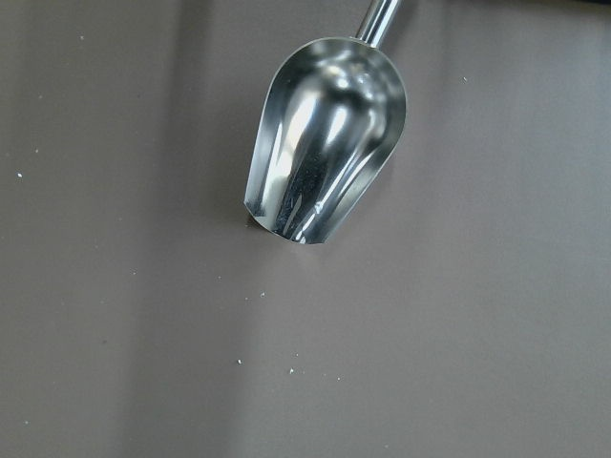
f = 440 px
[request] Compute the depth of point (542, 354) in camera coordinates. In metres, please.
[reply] Approximately 0.334m.
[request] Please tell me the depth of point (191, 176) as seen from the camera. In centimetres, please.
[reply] Approximately 34.1cm.
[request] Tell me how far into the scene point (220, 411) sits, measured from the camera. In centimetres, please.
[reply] Approximately 34.0cm.
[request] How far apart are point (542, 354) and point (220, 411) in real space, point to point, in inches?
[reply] Approximately 9.8in.
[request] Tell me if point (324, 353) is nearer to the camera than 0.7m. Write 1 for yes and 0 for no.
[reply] 1
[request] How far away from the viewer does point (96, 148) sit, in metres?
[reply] Approximately 0.343m.
